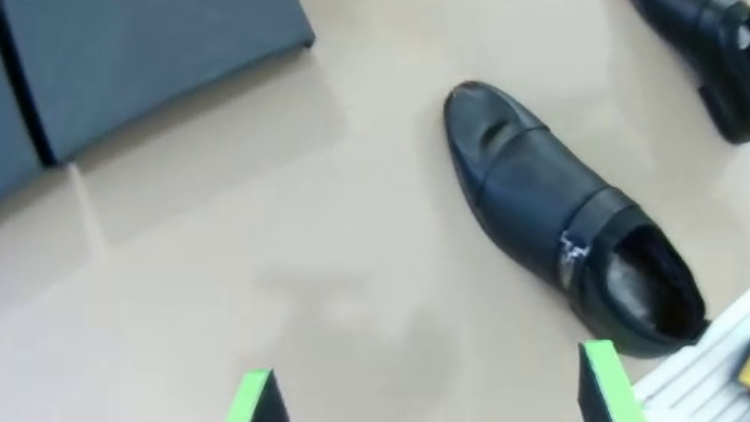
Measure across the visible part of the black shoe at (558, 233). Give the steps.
Physical size ≈ 8.9 cm
Opposite edges: (527, 268), (605, 183)
Size in the image = √((605 − 527)² + (268 − 183)²) = 115 px
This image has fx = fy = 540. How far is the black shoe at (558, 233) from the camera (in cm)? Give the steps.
Distance = focal length × physical size ÷ size in the image = 540 × 8.9 ÷ 115 = 41.8 cm
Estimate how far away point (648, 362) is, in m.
0.451
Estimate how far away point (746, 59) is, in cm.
43.1
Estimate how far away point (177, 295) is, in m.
0.389
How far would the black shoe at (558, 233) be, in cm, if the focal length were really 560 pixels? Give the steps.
Distance = focal length × physical size ÷ size in the image = 560 × 8.9 ÷ 115 = 43.3 cm
